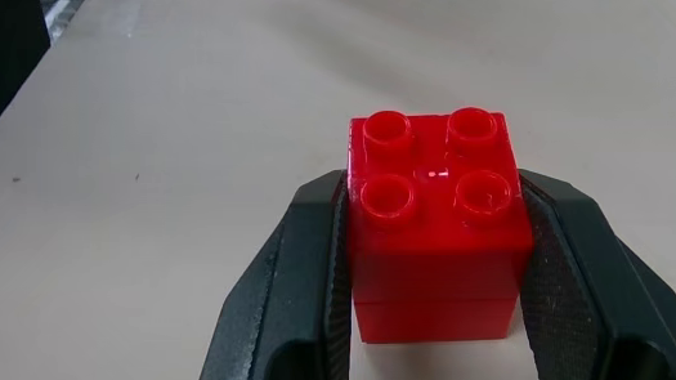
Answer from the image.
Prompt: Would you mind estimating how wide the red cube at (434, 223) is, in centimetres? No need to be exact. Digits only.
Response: 3

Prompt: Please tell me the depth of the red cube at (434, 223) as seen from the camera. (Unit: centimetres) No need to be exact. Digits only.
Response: 8

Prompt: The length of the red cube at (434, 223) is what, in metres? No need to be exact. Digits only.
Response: 0.04

